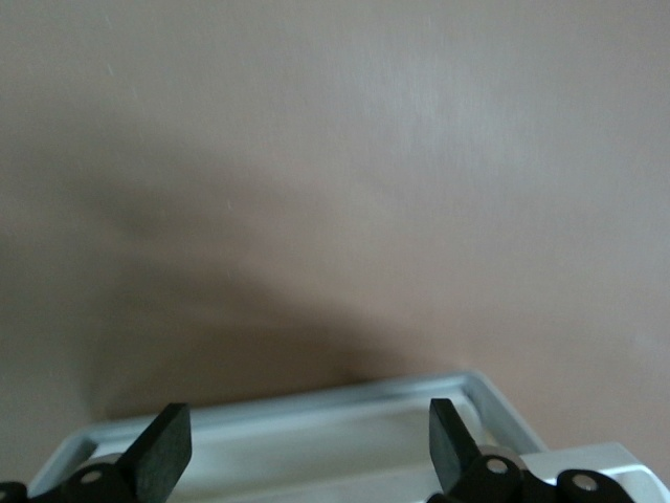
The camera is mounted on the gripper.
how much further does the gripper need to advance to be level with the drawer @ (315, 405)
Answer in centimeters. Return JSON. Answer: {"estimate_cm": 11.1}
Is my end effector aligned on the drawer @ (315, 405) inside 2.3 cm? Return JSON. Answer: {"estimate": false}
